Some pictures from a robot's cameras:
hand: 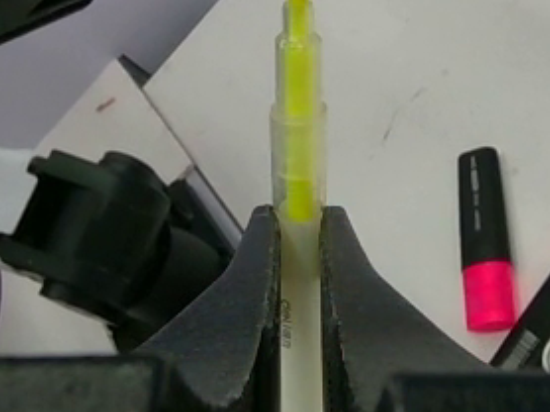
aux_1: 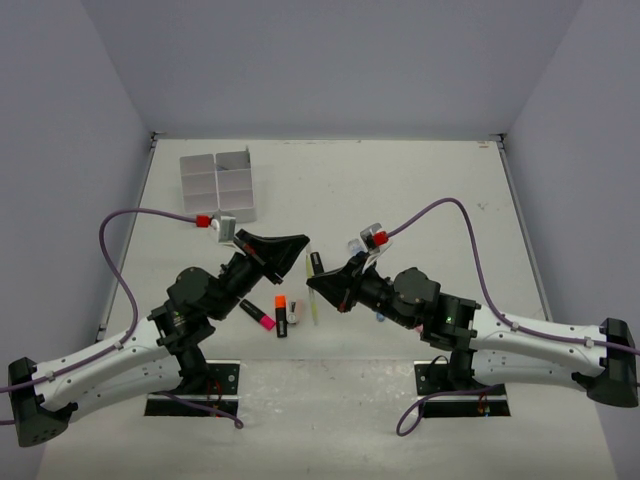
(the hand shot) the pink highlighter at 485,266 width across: 25 millimetres
